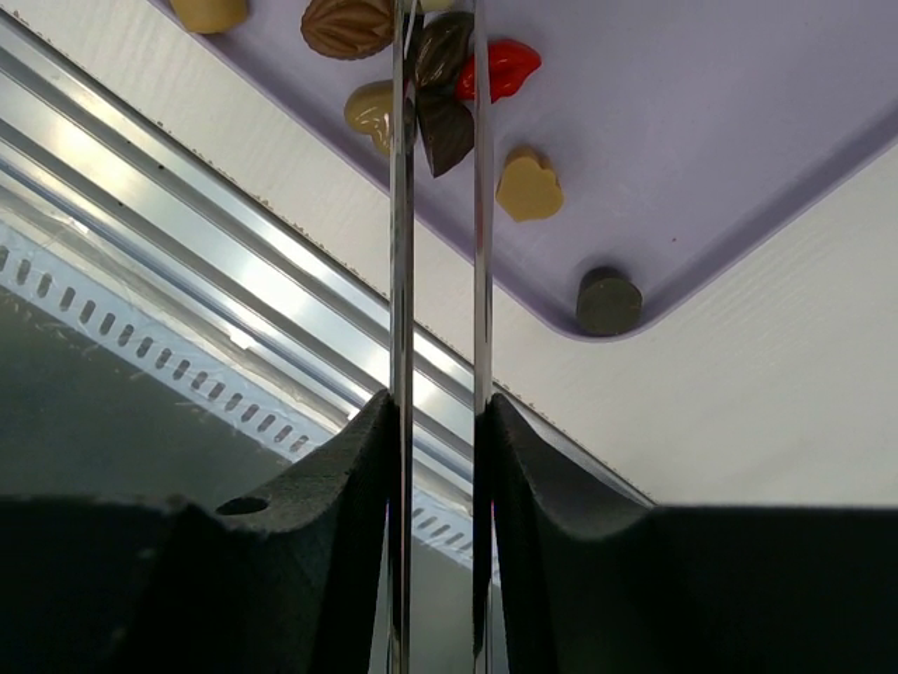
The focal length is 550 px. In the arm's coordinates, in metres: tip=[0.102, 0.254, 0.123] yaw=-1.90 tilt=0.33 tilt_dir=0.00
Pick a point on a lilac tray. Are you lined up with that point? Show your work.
Lilac tray: pixel (693, 122)
Going straight down, the gripper lands at: (471, 253)
Gap right in the image ≈ 0.082 m
Gap up in the image ≈ 0.054 m
Image right, in the arm's axes = (cos(yaw), sin(yaw)) = (cos(-1.90), sin(-1.90)) = (-0.323, -0.946)
Image up, in the arm's axes = (-sin(yaw), cos(yaw)) = (0.946, -0.323)
Move = gap right · image right + gap up · image up = 0.082 · (-0.323, -0.946) + 0.054 · (0.946, -0.323) = (0.025, -0.095) m
Target = tip + move = (0.102, 0.254) + (0.025, -0.095) = (0.127, 0.159) m
Distance to move = √(0.025² + (-0.095)²) = 0.098 m
Lined up (within 0.02 m)? 0.098 ≥ 0.02, so no
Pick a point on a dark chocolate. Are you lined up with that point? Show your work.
Dark chocolate: pixel (609, 301)
Going straight down, the gripper lands at: (471, 253)
Gap right in the image ≈ 0.060 m
Gap up in the image ≈ -0.018 m
Image right, in the arm's axes = (cos(yaw), sin(yaw)) = (cos(-1.90), sin(-1.90)) = (-0.323, -0.946)
Image up, in the arm's axes = (-sin(yaw), cos(yaw)) = (0.946, -0.323)
Move = gap right · image right + gap up · image up = 0.060 · (-0.323, -0.946) + (-0.018) · (0.946, -0.323) = (-0.036, -0.051) m
Target = tip + move = (0.102, 0.254) + (-0.036, -0.051) = (0.066, 0.203) m
Distance to move = √((-0.036)² + (-0.051)²) = 0.062 m
Lined up (within 0.02 m)? 0.062 ≥ 0.02, so no
